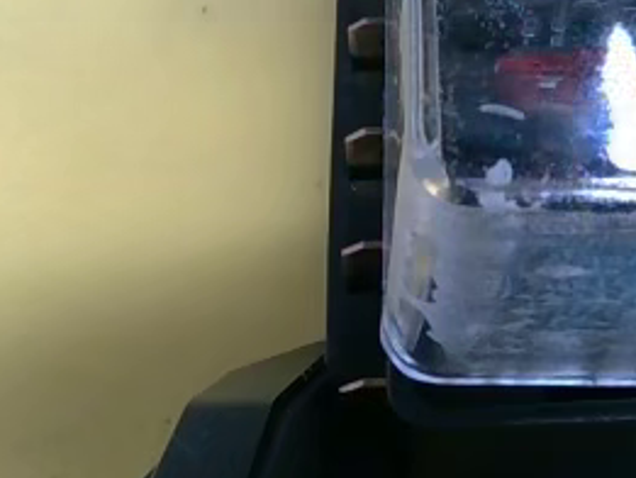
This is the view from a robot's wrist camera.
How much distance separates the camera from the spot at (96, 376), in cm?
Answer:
11.1 cm
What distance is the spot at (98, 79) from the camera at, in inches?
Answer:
5.5 in
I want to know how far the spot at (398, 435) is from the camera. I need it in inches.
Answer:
3.2 in
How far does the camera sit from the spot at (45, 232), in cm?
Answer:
12.4 cm
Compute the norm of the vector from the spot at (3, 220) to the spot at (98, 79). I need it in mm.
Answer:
25 mm
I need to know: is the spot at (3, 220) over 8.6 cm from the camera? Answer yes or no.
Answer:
yes
